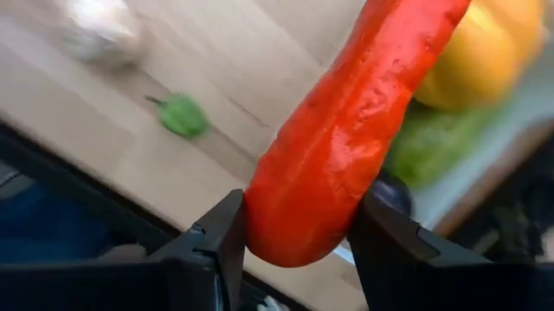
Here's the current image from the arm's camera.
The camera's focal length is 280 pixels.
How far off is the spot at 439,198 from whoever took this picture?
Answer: ~27.7 centimeters
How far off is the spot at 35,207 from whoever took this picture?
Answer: ~22.7 centimeters
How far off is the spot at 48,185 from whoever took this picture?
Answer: ~22.3 centimeters
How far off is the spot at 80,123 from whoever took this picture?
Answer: ~21.5 centimeters
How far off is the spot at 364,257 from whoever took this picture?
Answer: ~8.9 centimeters
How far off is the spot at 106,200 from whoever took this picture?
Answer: ~22.9 centimeters
